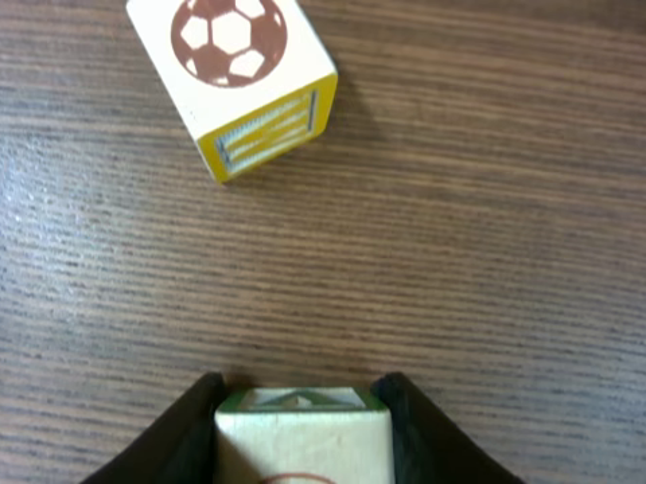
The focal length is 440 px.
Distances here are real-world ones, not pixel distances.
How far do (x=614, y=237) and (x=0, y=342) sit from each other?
150 millimetres

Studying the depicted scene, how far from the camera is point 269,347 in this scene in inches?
3.99

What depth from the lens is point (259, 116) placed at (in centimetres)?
8.1

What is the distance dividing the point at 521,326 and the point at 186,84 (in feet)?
0.302

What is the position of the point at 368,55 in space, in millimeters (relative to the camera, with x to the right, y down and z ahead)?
(12, -48, 113)

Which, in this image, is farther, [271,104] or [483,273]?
[483,273]

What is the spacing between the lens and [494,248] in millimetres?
109

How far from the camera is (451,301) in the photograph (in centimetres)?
10.6

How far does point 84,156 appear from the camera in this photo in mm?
104

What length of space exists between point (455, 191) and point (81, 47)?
101 millimetres

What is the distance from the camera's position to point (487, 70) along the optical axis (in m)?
0.115

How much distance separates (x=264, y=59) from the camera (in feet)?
0.259

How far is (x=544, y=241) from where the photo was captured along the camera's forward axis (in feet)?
0.361

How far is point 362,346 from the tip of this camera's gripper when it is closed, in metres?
0.018

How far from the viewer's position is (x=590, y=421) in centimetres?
10.5

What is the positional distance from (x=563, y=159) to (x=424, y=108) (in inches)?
1.49

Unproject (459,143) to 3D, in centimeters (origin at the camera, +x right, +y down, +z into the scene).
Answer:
(3.5, -2.5, 11.2)

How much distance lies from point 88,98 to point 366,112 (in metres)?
0.070

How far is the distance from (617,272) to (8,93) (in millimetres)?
158

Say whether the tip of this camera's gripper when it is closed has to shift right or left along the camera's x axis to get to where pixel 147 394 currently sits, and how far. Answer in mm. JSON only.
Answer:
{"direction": "left", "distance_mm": 35}

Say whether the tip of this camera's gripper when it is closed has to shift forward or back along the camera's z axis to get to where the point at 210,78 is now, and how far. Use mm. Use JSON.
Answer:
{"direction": "back", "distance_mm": 17}

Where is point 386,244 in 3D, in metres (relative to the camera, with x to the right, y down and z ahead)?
(0.015, 0.000, 0.107)

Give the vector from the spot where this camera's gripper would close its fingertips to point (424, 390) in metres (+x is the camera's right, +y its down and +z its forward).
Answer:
(0.028, 0.001, 0.008)

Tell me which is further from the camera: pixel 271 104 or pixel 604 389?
pixel 604 389
